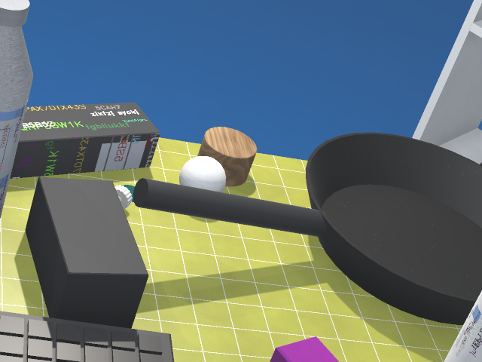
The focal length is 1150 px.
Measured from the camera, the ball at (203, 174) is 955 millimetres away.
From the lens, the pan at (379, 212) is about 1047 millimetres away.
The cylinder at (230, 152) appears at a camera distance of 1000 millimetres.
